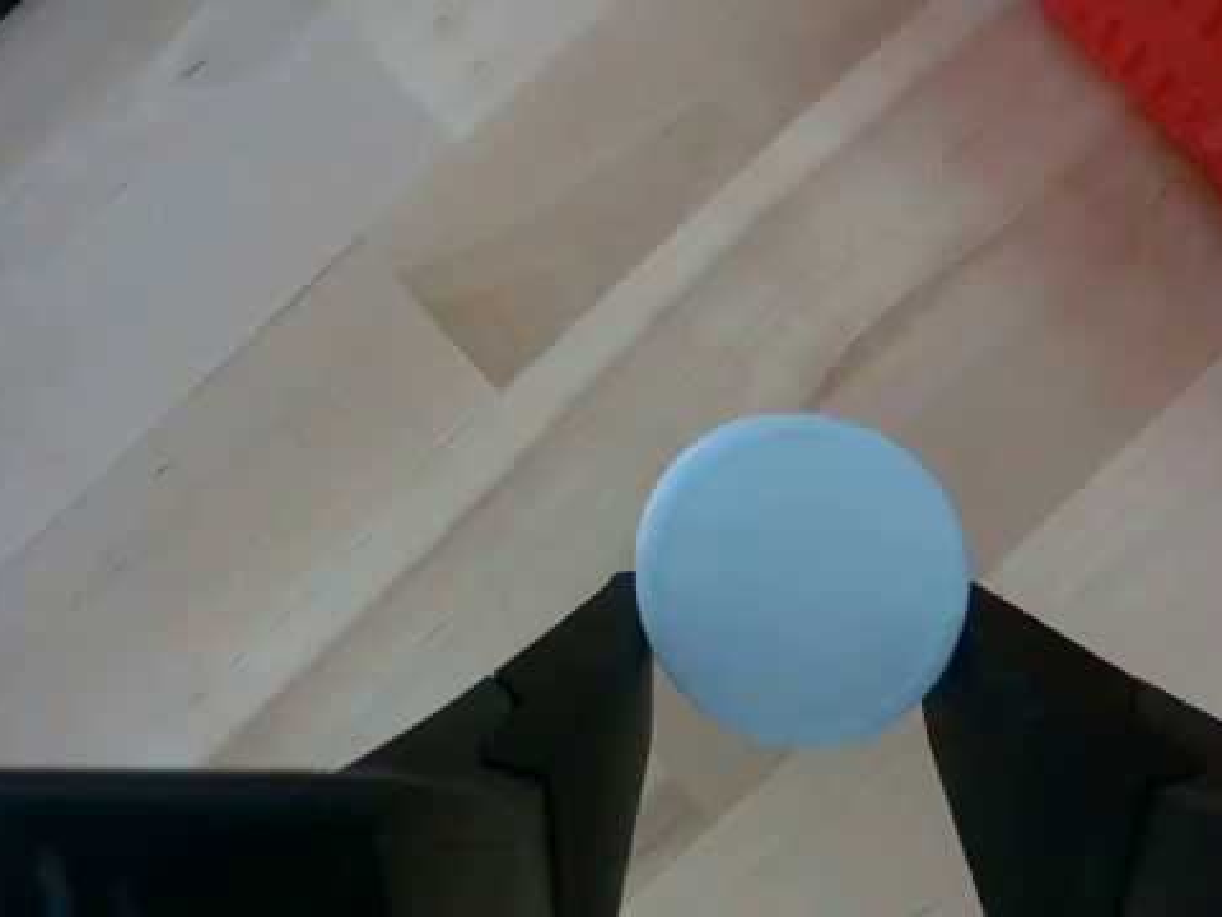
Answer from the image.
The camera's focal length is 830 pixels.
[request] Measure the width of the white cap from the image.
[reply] roughly 0.034 m
